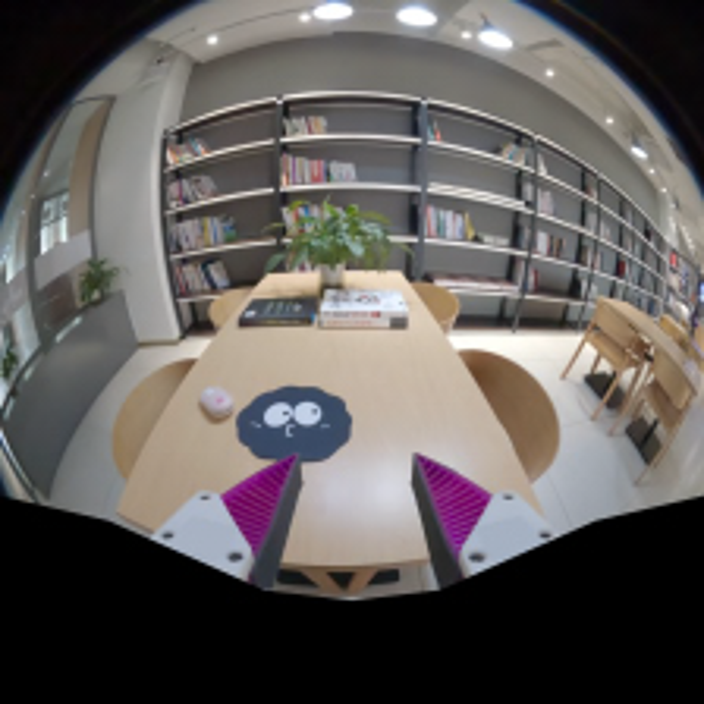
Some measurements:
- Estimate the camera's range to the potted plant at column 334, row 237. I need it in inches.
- Roughly 35.1 inches.
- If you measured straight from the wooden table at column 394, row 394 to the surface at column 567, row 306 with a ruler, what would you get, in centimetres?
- Roughly 337.7 centimetres.
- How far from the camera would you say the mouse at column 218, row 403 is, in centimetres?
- Roughly 48.4 centimetres.
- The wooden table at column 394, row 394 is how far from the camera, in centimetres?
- Roughly 56.9 centimetres.
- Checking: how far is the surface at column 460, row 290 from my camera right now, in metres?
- Roughly 2.255 metres.
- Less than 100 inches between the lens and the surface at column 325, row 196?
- Yes.
